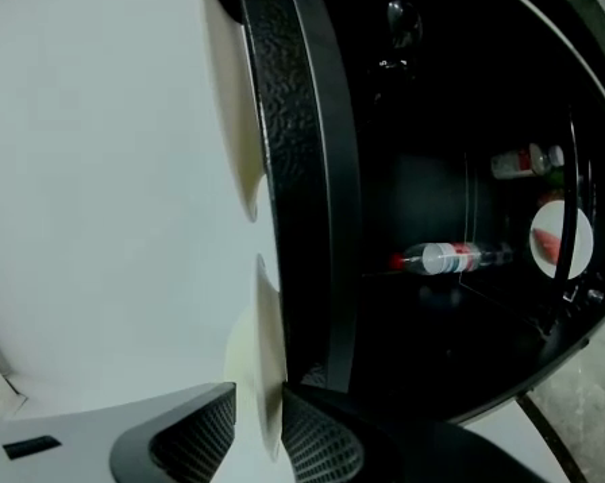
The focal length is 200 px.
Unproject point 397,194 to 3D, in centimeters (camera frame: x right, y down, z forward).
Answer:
(18.4, -9.2, 39.9)

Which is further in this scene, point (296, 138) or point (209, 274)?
point (209, 274)

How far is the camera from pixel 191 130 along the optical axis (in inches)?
13.56

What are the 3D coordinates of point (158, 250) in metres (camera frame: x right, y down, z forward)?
(-0.311, 0.008, 0.378)

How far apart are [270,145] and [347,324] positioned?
89 millimetres

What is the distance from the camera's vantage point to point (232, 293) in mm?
429

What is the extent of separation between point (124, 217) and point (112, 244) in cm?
7.9

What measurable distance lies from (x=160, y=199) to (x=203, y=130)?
0.163 metres

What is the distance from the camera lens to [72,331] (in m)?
0.354

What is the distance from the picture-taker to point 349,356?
9.7 cm

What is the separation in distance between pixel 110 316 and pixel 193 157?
48.3cm

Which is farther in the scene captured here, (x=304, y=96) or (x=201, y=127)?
(x=201, y=127)

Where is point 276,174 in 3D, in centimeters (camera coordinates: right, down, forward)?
(-1.0, -2.8, 8.7)

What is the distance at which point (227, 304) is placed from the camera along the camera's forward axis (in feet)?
1.417

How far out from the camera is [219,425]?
67 millimetres

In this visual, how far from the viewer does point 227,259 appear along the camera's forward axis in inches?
16.21

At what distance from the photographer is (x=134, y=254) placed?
0.367 metres

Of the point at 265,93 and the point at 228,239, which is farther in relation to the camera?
the point at 228,239

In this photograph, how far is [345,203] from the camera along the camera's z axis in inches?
2.95

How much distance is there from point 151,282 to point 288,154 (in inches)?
18.62
